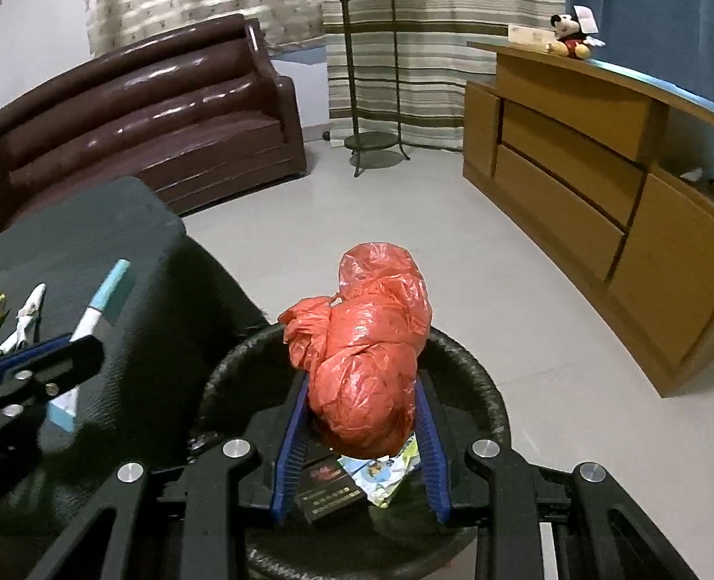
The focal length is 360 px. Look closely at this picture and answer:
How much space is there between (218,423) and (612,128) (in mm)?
941

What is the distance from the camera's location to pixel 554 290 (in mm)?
1001

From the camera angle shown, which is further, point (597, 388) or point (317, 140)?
point (317, 140)

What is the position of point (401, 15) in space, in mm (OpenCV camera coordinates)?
(227, -1453, 1475)

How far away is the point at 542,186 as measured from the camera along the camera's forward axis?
102.7cm

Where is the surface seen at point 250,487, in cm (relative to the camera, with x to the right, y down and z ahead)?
(-2.2, 4.0, 6.3)

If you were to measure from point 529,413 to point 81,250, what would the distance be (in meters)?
0.856

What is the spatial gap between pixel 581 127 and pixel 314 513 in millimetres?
997

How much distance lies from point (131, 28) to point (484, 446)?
2622 mm

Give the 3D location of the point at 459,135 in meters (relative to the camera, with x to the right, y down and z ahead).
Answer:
(0.570, -0.871, 1.825)

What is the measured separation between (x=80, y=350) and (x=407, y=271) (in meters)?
0.138

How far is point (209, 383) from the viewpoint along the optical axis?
0.274 meters

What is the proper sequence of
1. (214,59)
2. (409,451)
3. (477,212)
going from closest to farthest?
(409,451) → (477,212) → (214,59)

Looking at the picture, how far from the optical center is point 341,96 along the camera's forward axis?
1924mm

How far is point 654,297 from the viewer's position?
64.6cm

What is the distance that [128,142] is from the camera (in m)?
1.585

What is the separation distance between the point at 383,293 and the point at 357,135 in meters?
1.781

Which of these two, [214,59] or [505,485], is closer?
[505,485]

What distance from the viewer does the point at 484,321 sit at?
94.6 centimetres

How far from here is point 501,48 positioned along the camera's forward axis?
893mm

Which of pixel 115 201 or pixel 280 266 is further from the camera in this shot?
pixel 280 266

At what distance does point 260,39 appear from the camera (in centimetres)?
168.1

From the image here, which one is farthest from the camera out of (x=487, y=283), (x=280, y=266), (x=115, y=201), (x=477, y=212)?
(x=477, y=212)
